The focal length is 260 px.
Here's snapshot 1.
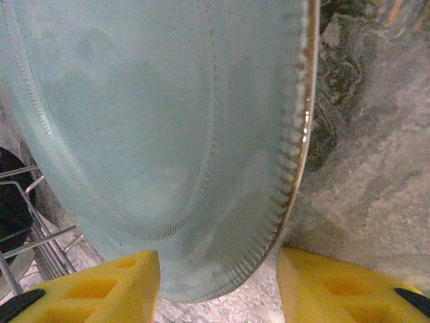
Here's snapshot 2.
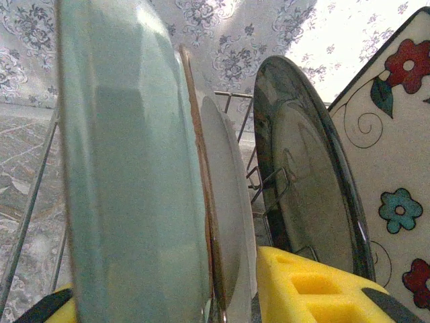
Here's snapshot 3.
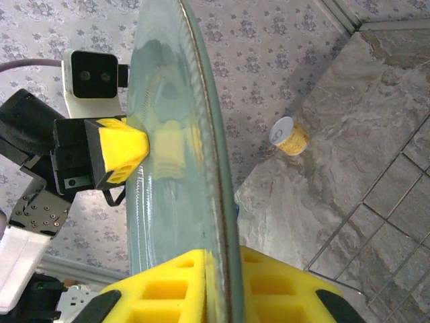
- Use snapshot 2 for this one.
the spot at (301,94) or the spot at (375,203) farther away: spot at (375,203)
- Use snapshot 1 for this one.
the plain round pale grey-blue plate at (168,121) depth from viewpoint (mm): 105
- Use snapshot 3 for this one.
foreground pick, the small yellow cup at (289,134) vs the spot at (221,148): spot at (221,148)
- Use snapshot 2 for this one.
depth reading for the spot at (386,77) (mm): 235
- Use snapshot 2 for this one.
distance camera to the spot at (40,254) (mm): 235
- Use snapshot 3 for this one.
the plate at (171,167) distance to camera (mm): 157
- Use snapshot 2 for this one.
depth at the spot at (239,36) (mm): 318
